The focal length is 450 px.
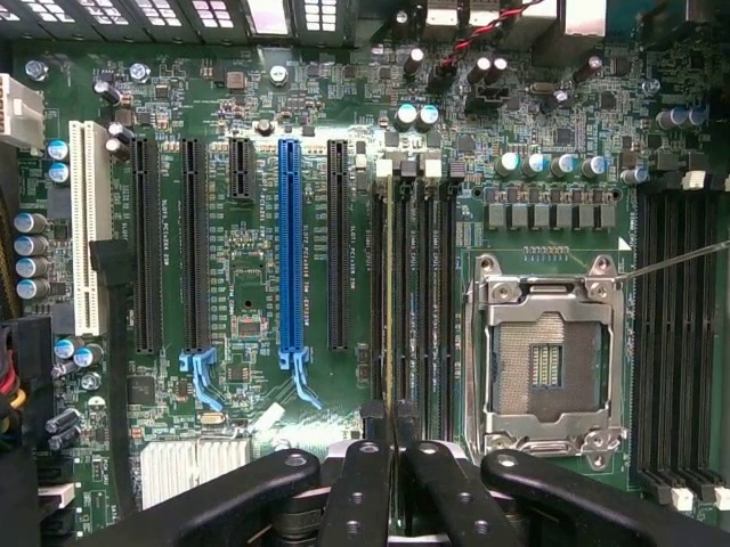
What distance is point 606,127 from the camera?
0.678ft

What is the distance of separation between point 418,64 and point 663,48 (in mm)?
118

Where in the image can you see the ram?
[389, 285]

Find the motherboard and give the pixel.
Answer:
(250,250)

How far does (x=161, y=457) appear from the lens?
0.617ft

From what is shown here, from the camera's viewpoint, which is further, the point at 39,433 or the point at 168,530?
the point at 39,433

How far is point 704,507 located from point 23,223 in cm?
33.9

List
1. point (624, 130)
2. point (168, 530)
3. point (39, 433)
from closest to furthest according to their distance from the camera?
point (168, 530)
point (39, 433)
point (624, 130)

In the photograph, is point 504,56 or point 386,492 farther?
point 504,56

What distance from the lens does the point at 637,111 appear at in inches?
8.17

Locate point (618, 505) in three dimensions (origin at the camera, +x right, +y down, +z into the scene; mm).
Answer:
(48, 43, 84)

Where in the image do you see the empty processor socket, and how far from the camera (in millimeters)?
[549, 358], 206 millimeters

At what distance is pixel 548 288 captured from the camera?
204mm

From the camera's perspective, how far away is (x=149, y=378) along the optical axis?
19.5cm

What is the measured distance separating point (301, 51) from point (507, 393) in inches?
7.02

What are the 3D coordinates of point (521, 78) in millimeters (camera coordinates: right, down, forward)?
(72, -92, 203)

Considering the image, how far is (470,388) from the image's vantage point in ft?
0.673

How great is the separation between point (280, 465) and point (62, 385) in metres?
0.148

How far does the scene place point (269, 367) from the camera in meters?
0.200

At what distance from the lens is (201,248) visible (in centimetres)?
19.3
